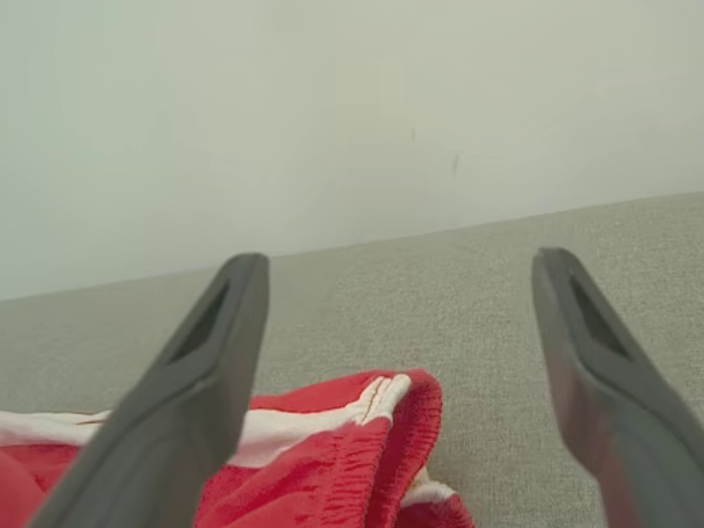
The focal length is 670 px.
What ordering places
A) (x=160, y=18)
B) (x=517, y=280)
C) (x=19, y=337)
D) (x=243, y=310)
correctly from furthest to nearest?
(x=160, y=18)
(x=19, y=337)
(x=517, y=280)
(x=243, y=310)

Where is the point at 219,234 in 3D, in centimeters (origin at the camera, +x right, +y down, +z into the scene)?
(-14.1, -3.3, 74.3)

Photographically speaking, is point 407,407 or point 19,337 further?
point 19,337

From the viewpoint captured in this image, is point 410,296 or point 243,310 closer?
point 243,310

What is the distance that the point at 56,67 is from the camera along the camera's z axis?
71.2cm

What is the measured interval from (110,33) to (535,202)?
0.449 meters

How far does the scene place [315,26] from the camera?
2.026 feet

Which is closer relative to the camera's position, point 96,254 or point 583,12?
point 583,12

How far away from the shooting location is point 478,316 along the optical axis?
13.89 inches

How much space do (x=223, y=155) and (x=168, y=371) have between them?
2.083ft

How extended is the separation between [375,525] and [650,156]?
19.52 inches

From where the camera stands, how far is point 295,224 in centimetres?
71.3

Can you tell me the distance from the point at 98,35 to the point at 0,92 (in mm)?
143

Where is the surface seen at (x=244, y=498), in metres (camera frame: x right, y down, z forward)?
(-0.037, 0.082, 0.239)

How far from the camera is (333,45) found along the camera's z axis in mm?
621

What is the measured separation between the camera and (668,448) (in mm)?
70

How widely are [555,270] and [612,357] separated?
21 mm

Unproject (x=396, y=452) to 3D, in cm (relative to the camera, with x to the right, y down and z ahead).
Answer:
(1.5, 6.3, 22.1)

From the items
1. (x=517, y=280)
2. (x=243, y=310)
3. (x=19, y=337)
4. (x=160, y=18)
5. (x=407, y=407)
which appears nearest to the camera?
(x=243, y=310)

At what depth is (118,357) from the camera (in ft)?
1.413

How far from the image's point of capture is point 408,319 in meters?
0.371

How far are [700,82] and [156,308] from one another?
48.0cm

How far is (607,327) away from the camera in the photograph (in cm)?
9.0
